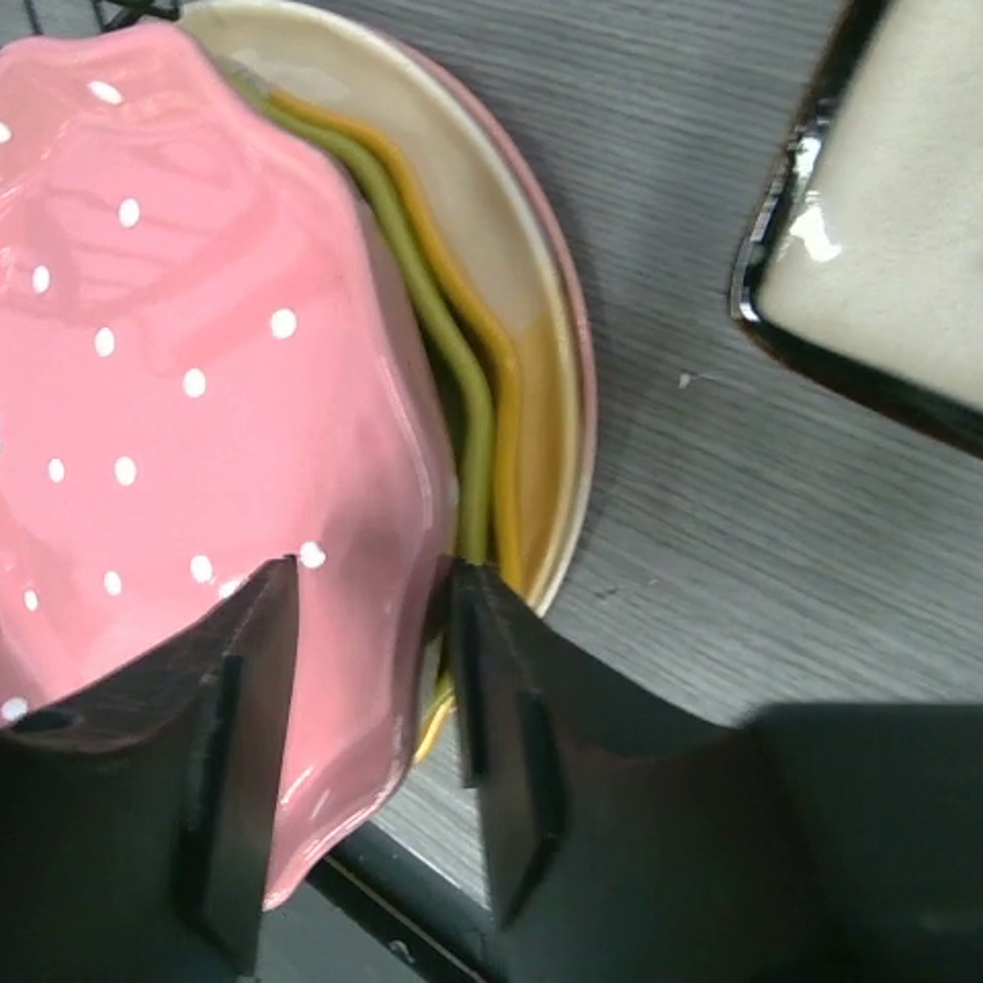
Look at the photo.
the pink plate near 156,379 lateral offset	left: 0.05 metres
tool tip to the pink plate near 156,379 along axis	0.05 metres
